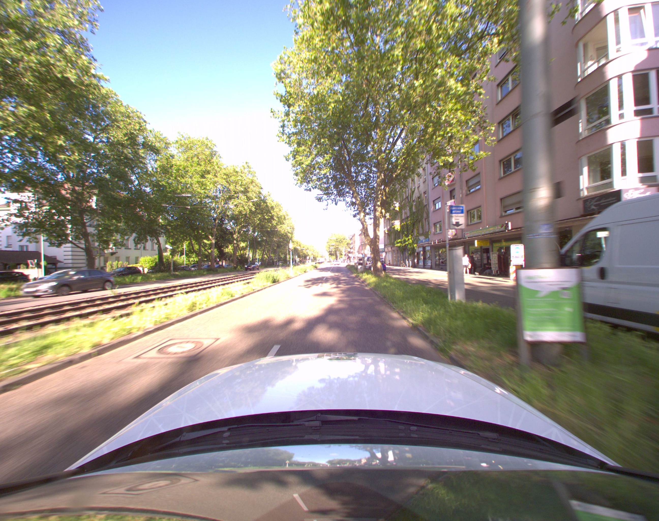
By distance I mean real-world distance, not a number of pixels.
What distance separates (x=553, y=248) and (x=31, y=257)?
54050 millimetres

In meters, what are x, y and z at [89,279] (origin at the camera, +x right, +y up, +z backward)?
(-15.57, -1.31, -15.70)

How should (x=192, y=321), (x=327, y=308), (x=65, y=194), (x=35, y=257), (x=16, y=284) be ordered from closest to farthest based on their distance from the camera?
(x=192, y=321) < (x=327, y=308) < (x=16, y=284) < (x=65, y=194) < (x=35, y=257)

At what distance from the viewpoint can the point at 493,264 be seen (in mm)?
18954

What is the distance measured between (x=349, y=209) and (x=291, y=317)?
18.6 metres

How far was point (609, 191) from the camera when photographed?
10783 millimetres

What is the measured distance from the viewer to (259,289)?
13.0 m

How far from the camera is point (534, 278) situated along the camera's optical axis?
308cm

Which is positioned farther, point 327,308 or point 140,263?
point 140,263

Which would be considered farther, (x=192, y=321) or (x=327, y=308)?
(x=327, y=308)

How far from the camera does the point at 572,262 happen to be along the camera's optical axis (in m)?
5.10

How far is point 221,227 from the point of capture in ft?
182

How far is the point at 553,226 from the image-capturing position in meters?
3.05

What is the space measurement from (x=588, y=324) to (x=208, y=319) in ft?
26.2

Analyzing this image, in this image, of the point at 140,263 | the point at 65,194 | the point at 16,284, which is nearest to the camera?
the point at 16,284

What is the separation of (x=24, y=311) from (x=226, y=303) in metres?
7.85

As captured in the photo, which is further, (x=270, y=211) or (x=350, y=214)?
(x=270, y=211)

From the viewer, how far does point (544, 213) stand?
10.0ft

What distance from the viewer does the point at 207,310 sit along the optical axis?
7.51 metres

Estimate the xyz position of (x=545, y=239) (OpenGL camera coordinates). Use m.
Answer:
(2.61, 0.24, -3.03)

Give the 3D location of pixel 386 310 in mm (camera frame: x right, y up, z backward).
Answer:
(1587, -1538, -7521)

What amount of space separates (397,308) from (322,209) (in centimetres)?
1746

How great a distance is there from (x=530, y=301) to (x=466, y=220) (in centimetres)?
493
